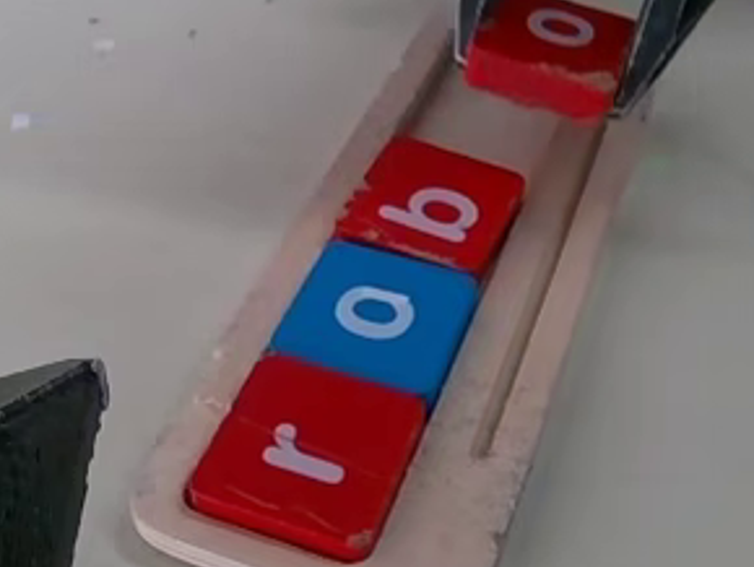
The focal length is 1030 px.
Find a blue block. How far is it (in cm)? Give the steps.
Location: (383, 318)
Edge pixels: (299, 290), (457, 342)
Apparent size = sqrt((457 - 299)^2 + (342 - 290)^2) = 166 px
Real size ≈ 3.1 cm
Depth = focal length * real size / apparent size = 1030 * 3.1 / 166 = 19.2 cm
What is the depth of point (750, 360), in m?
0.194
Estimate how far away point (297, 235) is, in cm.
21.1
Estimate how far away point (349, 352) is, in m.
0.182
